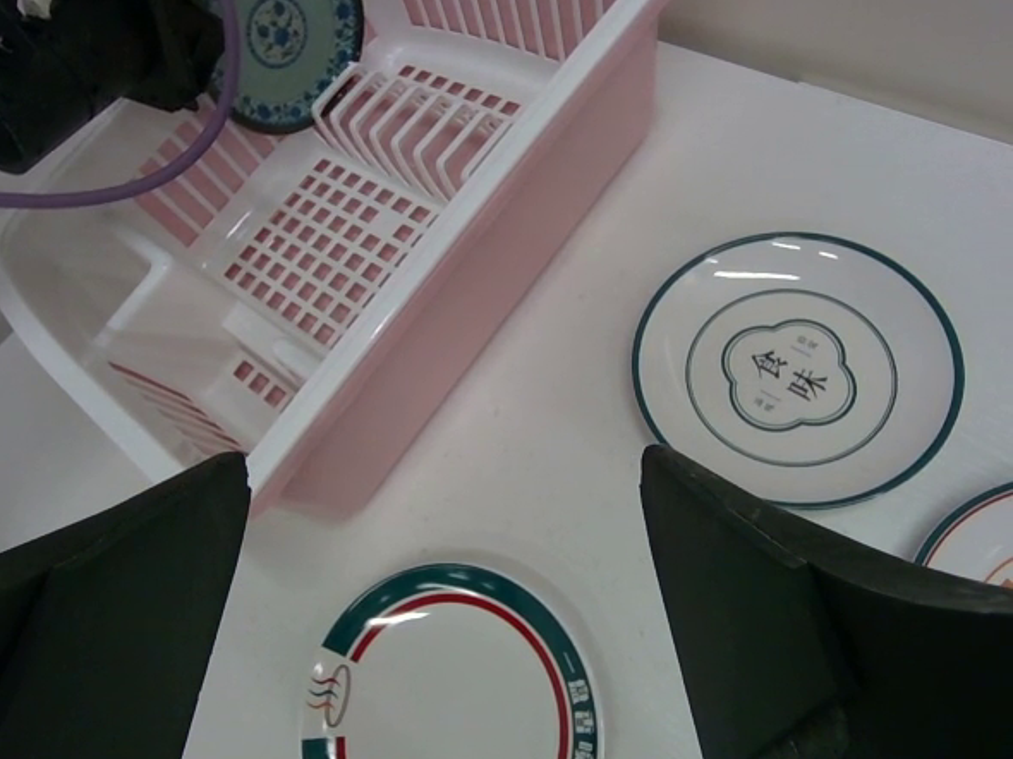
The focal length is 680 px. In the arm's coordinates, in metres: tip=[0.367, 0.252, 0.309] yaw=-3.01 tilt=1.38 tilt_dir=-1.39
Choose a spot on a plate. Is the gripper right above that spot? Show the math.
Plate: pixel (797, 361)
Where the gripper would land: (595, 635)
Gap right in the image: about 0.139 m
Gap up in the image: about 0.149 m
Image right, in the arm's axes = (cos(yaw), sin(yaw)) = (cos(-3.01), sin(-3.01)) = (-0.991, -0.131)
Image up, in the arm's axes = (-sin(yaw), cos(yaw)) = (0.131, -0.991)
Move = gap right * image right + gap up * image up = 0.139 * (-0.991, -0.131) + 0.149 * (0.131, -0.991) = (-0.118, -0.166) m
Target = tip + move = (0.367, 0.252) + (-0.118, -0.166) = (0.249, 0.086) m
Length of the move = sqrt((-0.118)^2 + (-0.166)^2) = 0.204 m
Lined up (within 0.02 m)? 0.204 >= 0.02, so no
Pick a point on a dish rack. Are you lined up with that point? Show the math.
Dish rack: pixel (289, 303)
Where the gripper would land: (595, 635)
Gap right in the image: about -0.211 m
Gap up in the image: about 0.252 m
Image right, in the arm's axes = (cos(yaw), sin(yaw)) = (cos(-3.01), sin(-3.01)) = (-0.991, -0.131)
Image up, in the arm's axes = (-sin(yaw), cos(yaw)) = (0.131, -0.991)
Move = gap right * image right + gap up * image up = -0.211 * (-0.991, -0.131) + 0.252 * (0.131, -0.991) = (0.242, -0.222) m
Target = tip + move = (0.367, 0.252) + (0.242, -0.222) = (0.609, 0.030) m
Length of the move = sqrt(0.242^2 + (-0.222)^2) = 0.328 m
Lined up (within 0.02 m)? 0.328 >= 0.02, so no
